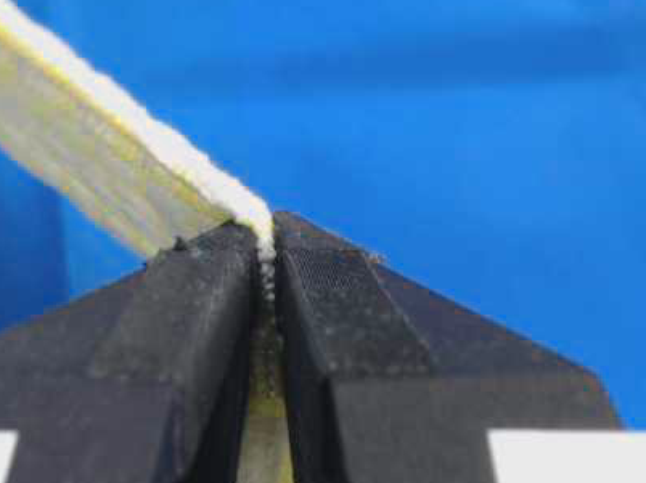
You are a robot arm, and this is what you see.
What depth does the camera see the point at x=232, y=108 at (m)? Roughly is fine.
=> 0.34 meters
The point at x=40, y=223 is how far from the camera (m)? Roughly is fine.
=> 0.31 meters
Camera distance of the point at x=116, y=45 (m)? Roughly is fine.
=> 0.34 meters
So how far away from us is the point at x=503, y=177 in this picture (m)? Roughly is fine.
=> 0.35 meters
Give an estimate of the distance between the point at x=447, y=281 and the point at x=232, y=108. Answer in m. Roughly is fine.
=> 0.09 meters
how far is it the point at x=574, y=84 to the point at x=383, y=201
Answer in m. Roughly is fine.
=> 0.09 meters
